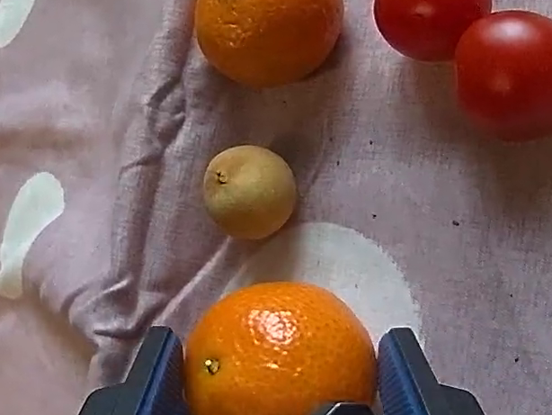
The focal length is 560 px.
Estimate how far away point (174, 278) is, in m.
0.159
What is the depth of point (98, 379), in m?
0.149
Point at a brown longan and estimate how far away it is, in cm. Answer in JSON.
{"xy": [252, 192], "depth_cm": 14.0}
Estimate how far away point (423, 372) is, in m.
0.095
